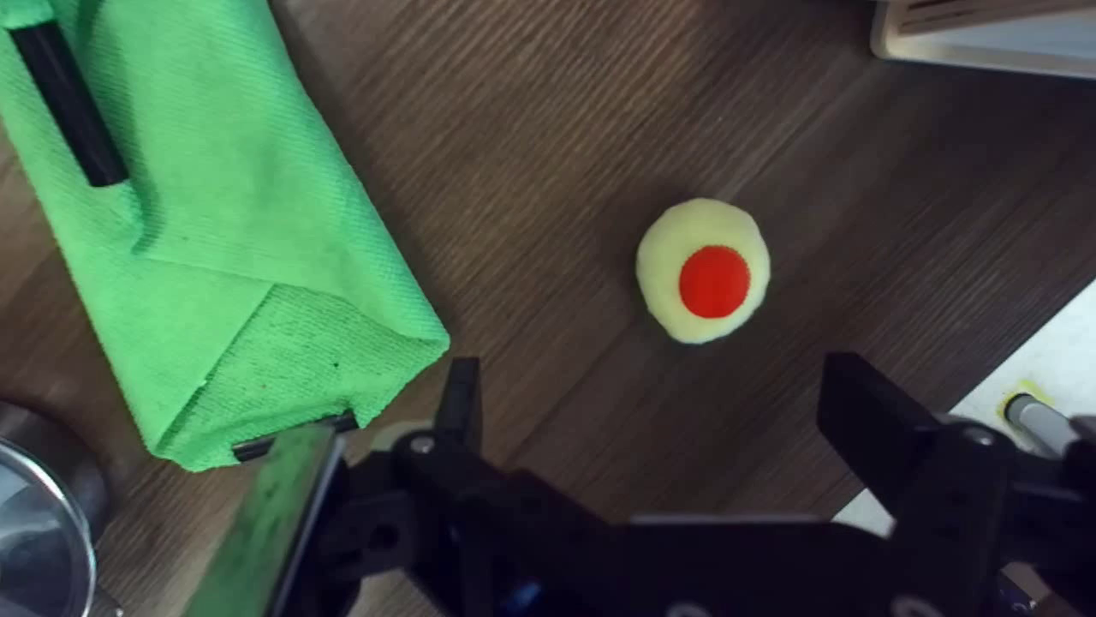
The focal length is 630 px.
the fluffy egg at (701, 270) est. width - 5.0 centimeters.
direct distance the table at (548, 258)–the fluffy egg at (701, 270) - 6.1 centimeters.
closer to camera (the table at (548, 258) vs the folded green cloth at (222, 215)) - The folded green cloth.
